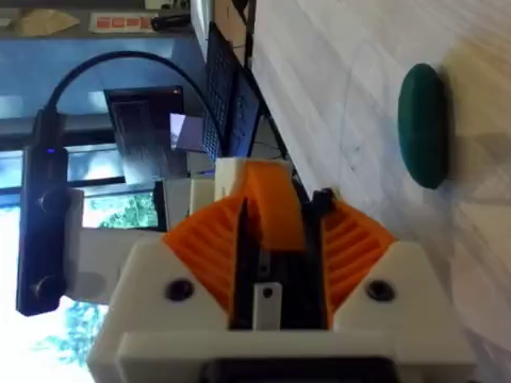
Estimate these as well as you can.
**The vegetable at (424, 126) width?
Options: 2.4 cm | 3.8 cm | 9.6 cm | 6.0 cm**
3.8 cm

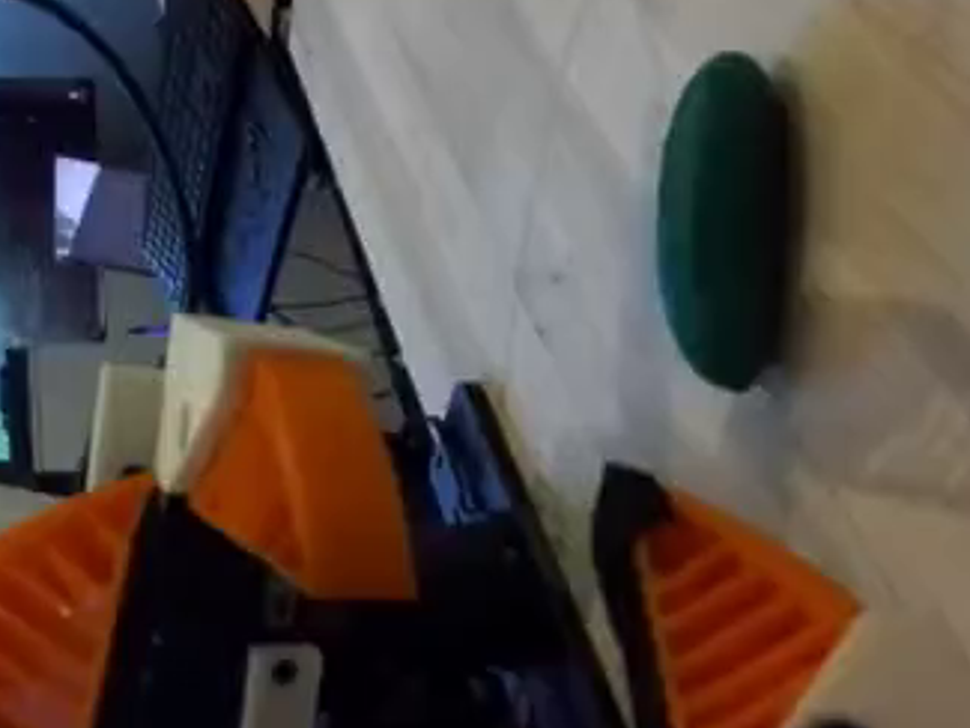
**The dark green vegetable at (723, 216) width?
Options: 3.8 cm | 2.1 cm | 12.4 cm | 6.8 cm**
3.8 cm

